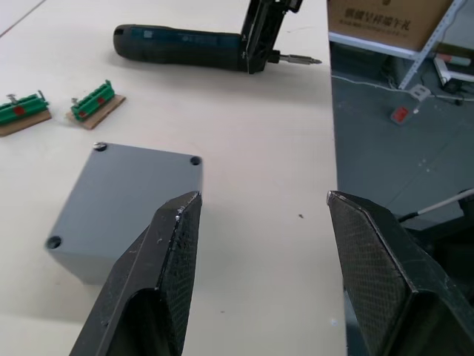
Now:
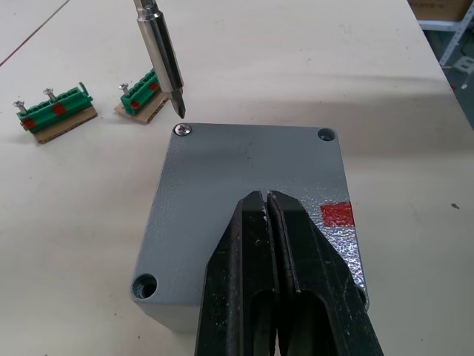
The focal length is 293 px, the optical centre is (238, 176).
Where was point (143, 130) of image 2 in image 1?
[87, 135]
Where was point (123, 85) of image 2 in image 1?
[73, 99]
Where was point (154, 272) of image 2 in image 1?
[60, 237]
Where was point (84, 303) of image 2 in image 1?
[20, 259]
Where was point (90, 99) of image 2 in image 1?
[46, 104]
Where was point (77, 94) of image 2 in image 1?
[35, 100]
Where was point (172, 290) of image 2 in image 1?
[69, 248]
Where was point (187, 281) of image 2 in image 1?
[79, 243]
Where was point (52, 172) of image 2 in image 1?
[8, 161]
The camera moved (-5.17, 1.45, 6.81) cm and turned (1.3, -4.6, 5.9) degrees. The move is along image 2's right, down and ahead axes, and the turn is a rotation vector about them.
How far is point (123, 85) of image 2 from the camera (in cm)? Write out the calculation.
Same point in image 1: (73, 99)
Lens distortion: small
Corrected for the turn = (73, 99) rotated by (-1.3, 4.6, -5.9) degrees = (97, 124)
Disparity in y = 124 − 85 = 39 px
Pixels from centre = 124 − 176 = -52 px
Depth = (focal length × move down − pixels from centre × move ahead) ÷ disparity = (293 × 1.45 − (-52) × 6.81) ÷ 39 = (424.85 − (-354.12)) ÷ 39 = 778.97 ÷ 39 = 20.0 cm
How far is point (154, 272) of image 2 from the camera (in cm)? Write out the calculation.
Same point in image 1: (60, 237)
Lens distortion: small
Corrected for the turn = (60, 237) rotated by (-1.3, 4.6, -5.9) degrees = (97, 257)
Disparity in x = 97 − 154 = -57 px
Pixels from centre = 97 − 238 = -141 px
Depth = (focal length × move right − pixels from centre × move ahead) ÷ disparity = (293 × (-5.17) − (-141) × 6.81) ÷ (-57) = (-1514.81 − (-960.21)) ÷ (-57) = -554.6 ÷ (-57) = 9.7 cm
